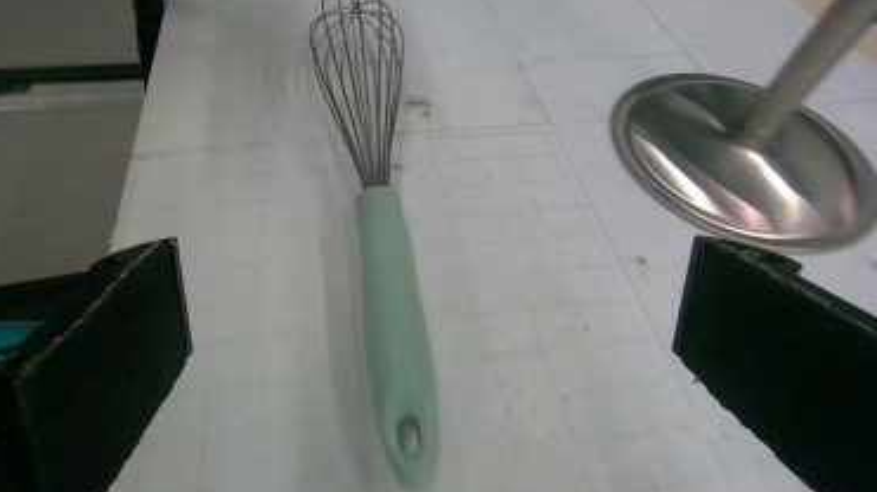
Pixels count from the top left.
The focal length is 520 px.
From this photo, how wide is the pale green handle? I need it in centimeters. Answer: 2.5 centimeters
Measure the whisk at (x=355, y=34) to the pale green handle at (x=398, y=348), straight line. I need it in centimeters. Answer: 25.7 centimeters
What's the physical length of the pale green handle? I need it in centimeters. Answer: 12.6 centimeters
How far away does the whisk sit from the point where this was shot? I need it in centimeters. Answer: 37.1 centimeters
